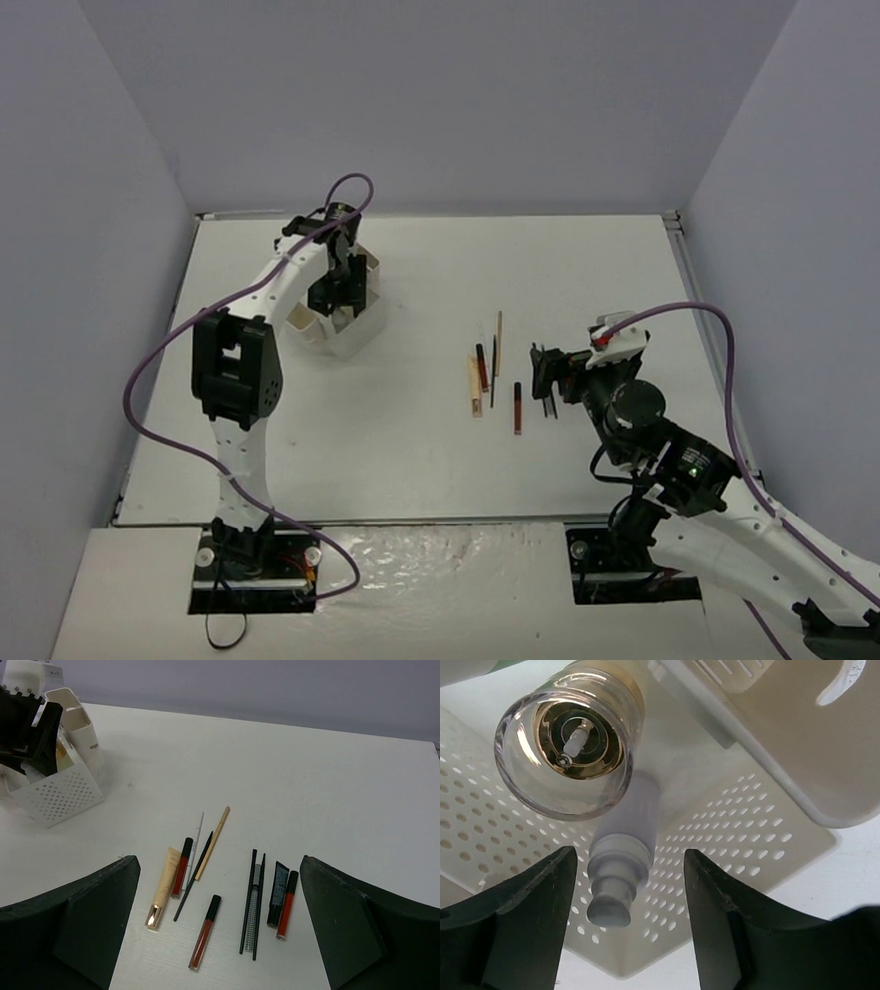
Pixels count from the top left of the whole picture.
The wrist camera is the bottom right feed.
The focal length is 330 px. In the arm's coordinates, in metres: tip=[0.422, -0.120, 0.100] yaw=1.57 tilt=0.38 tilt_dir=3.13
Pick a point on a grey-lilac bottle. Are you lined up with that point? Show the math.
Grey-lilac bottle: at (629, 836)
Where the gripper would land: (629, 853)
Error right in the picture ≈ -0.001 m
Error up in the picture ≈ 0.008 m
Picture right, in the arm's axes = (cos(yaw), sin(yaw)) = (cos(1.57), sin(1.57)) = (0.001, 1.000)
Picture up, in the arm's axes = (-sin(yaw), cos(yaw)) = (-1.000, 0.001)
Move = error right * picture right + error up * picture up = -0.001 * (0.001, 1.000) + 0.008 * (-1.000, 0.001) = (-0.008, -0.001) m
New position = tip + move = (0.422, -0.120) + (-0.008, -0.001) = (0.414, -0.121) m
Length of the move = sqrt((-0.008)^2 + (-0.001)^2) = 0.008 m
Lined up (within 0.02 m)? 0.008 < 0.02, so yes
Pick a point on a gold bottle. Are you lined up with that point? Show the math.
Gold bottle: at (565, 747)
Where the gripper would land: (629, 853)
Error right in the picture ≈ -0.017 m
Error up in the picture ≈ 0.058 m
Picture right, in the arm's axes = (cos(yaw), sin(yaw)) = (cos(1.57), sin(1.57)) = (0.001, 1.000)
Picture up, in the arm's axes = (-sin(yaw), cos(yaw)) = (-1.000, 0.001)
Move = error right * picture right + error up * picture up = -0.017 * (0.001, 1.000) + 0.058 * (-1.000, 0.001) = (-0.058, -0.017) m
New position = tip + move = (0.422, -0.120) + (-0.058, -0.017) = (0.364, -0.137) m
Length of the move = sqrt((-0.058)^2 + (-0.017)^2) = 0.060 m
Lined up (within 0.02 m)? 0.060 >= 0.02, so no
